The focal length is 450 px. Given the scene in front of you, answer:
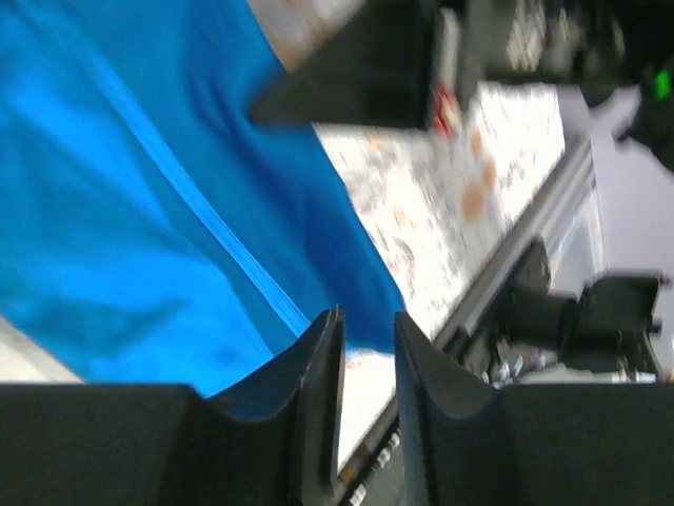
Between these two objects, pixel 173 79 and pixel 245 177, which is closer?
pixel 173 79

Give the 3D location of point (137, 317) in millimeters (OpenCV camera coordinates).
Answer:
(-92, 30, 217)

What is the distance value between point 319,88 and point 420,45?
50mm

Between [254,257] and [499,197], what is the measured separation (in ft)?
0.966

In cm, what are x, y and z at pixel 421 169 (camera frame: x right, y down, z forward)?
(6.8, -6.7, 36.0)

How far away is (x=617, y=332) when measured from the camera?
1.164ft

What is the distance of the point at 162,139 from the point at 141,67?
1.26 inches

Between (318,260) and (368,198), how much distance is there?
67mm

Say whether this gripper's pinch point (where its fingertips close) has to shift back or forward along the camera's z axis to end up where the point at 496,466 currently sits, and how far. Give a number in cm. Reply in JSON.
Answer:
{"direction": "back", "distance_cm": 11.4}

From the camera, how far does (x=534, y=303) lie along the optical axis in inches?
17.16

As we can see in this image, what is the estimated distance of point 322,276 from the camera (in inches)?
11.20

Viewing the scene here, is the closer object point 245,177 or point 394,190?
point 245,177

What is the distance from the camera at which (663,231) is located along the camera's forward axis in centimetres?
62.5

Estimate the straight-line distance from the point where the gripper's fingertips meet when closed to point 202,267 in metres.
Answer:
0.121

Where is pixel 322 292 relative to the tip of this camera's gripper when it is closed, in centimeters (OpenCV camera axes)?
(-1.8, 0.5, 13.8)

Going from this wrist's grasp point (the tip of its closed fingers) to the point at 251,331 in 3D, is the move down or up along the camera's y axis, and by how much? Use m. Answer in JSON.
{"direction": "down", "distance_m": 0.024}

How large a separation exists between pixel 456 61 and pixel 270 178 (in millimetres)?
115

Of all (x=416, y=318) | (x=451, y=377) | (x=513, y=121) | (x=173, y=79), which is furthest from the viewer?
(x=513, y=121)

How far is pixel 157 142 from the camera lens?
21.9 cm

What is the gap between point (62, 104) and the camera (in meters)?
0.193

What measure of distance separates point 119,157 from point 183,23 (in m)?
0.071

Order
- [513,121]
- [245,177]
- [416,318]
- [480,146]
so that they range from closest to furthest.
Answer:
[245,177], [416,318], [480,146], [513,121]

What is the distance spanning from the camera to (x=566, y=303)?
0.417 metres

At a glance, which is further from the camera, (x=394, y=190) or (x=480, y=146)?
(x=480, y=146)

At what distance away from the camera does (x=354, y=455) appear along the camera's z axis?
330mm

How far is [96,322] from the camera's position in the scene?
204mm

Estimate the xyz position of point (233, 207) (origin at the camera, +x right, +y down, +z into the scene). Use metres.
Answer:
(-0.055, -0.024, 0.247)
